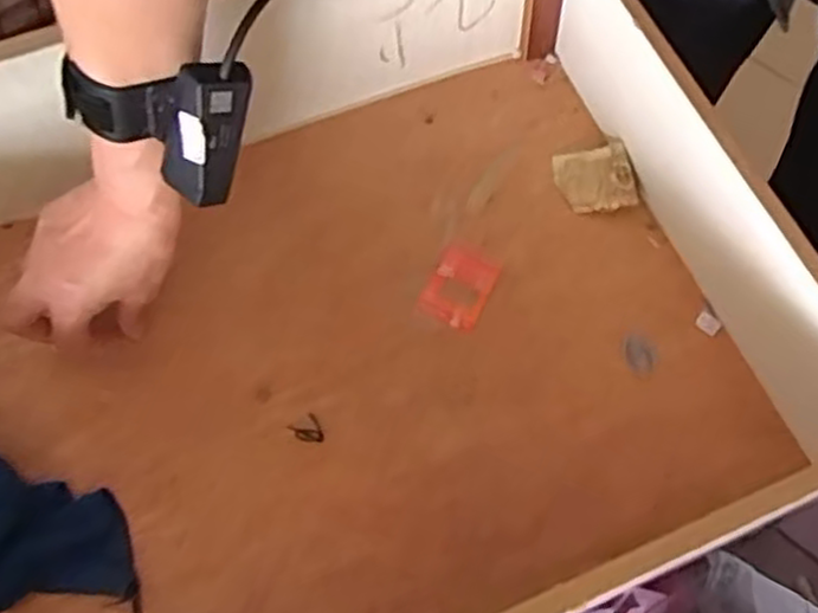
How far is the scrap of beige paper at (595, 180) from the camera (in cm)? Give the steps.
Endpoints: (555, 185), (631, 160)
Real size: about 5.8 cm
Apparent size = sqrt((631 - 555)^2 + (185 - 160)^2) = 80 px
Focal length: about 860 px
Distance from the camera = focal length * real size / apparent size = 860 * 5.8 / 80 = 62.4 cm
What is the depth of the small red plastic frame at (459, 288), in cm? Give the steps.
Endpoints: (479, 253), (440, 321)
Real size: about 5.4 cm
Apparent size = sqrt((479 - 440)^2 + (321 - 253)^2) = 78 px
Distance from the camera = focal length * real size / apparent size = 860 * 5.4 / 78 = 59.5 cm
